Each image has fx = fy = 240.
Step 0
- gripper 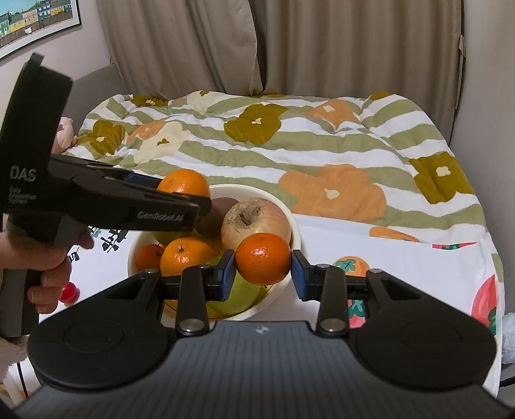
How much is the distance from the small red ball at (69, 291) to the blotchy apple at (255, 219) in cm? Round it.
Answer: 27 centimetres
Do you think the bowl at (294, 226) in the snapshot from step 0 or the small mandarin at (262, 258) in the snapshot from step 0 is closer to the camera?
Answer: the small mandarin
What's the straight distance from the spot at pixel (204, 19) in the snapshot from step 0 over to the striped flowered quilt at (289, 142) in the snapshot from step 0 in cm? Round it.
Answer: 89 centimetres
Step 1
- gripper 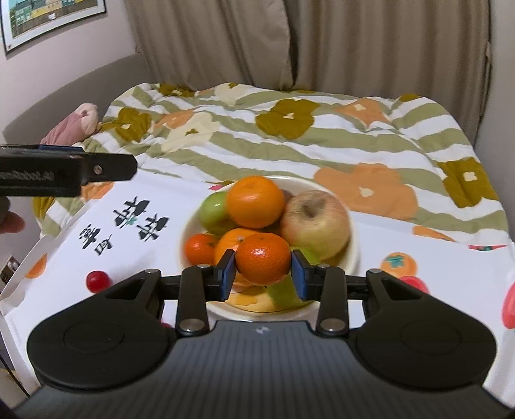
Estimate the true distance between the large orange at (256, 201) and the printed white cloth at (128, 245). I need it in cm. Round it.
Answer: 21 centimetres
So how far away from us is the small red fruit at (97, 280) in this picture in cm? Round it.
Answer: 24 centimetres
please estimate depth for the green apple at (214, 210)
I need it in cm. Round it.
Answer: 27 centimetres
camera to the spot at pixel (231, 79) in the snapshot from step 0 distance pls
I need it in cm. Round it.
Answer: 114 centimetres
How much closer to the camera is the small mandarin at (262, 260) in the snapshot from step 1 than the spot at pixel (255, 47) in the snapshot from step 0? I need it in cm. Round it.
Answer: 81 centimetres
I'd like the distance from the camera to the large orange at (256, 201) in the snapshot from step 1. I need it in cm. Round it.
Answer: 23 centimetres
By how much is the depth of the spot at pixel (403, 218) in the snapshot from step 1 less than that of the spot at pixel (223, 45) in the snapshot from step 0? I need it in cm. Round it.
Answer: 52 centimetres
